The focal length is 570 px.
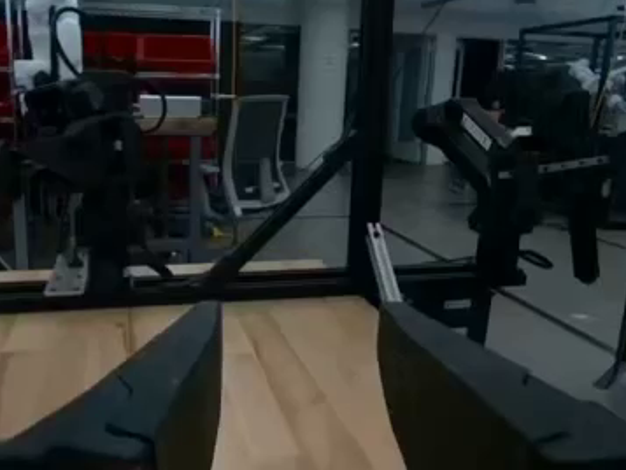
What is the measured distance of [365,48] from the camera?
0.767 meters

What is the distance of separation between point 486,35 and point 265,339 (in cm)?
485.2

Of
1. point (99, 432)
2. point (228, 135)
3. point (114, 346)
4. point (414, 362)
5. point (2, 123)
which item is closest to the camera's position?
point (99, 432)

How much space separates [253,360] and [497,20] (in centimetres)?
498.4

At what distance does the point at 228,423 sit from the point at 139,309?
0.965 ft

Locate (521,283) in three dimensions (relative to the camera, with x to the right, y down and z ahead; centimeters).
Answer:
(32.3, 7.6, 92.4)

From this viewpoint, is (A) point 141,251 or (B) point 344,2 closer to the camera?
(A) point 141,251

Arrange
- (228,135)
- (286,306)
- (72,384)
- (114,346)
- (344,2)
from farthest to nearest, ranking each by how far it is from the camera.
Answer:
(344,2) → (228,135) → (286,306) → (114,346) → (72,384)

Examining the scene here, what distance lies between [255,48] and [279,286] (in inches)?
170.91

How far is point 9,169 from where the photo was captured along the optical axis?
20.92 inches

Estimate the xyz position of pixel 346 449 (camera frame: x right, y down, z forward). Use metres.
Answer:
(0.026, 0.179, 0.476)

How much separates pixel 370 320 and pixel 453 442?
2.250 ft

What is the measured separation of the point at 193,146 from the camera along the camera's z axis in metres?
2.752

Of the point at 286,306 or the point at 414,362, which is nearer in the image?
the point at 414,362

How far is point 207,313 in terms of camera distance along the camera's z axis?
0.098m

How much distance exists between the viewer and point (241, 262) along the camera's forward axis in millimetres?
792

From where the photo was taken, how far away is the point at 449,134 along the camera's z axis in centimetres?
88.1

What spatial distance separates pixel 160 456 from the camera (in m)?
0.059

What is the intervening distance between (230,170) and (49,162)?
240.2 centimetres

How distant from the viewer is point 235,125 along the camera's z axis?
278.4 cm

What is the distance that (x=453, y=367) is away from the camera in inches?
3.13

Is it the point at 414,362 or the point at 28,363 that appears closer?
the point at 414,362

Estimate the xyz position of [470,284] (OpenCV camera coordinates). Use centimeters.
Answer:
(23.8, 7.6, 89.6)
